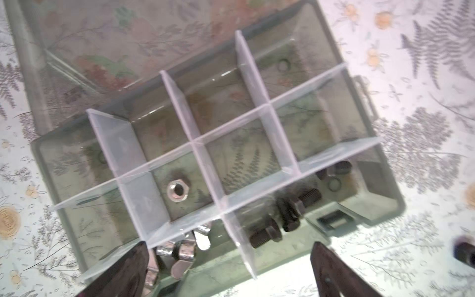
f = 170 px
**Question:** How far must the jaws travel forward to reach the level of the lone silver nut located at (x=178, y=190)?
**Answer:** ~0.095 meters

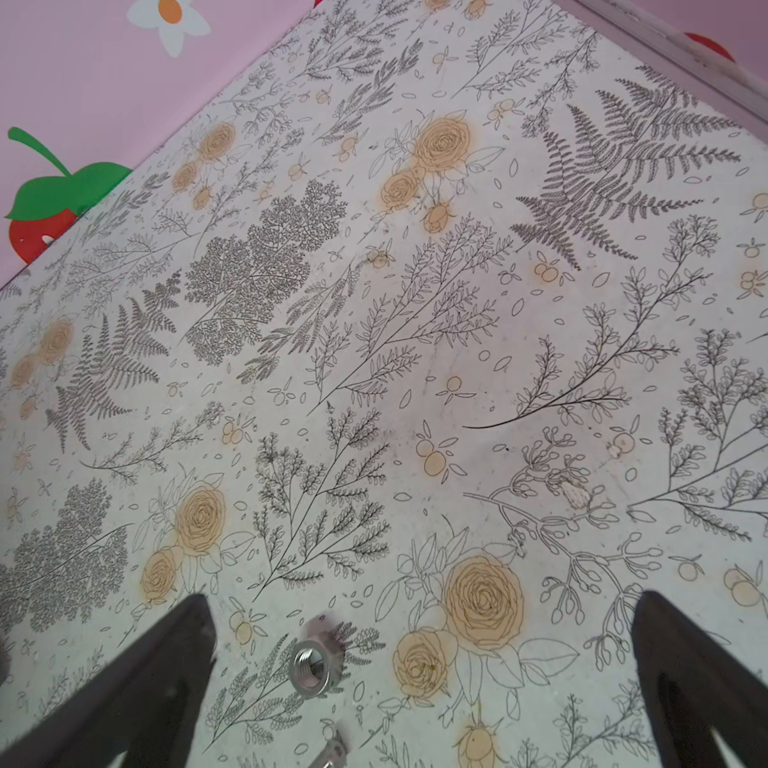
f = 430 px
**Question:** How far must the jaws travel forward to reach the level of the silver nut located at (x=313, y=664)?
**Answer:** ~0.074 meters

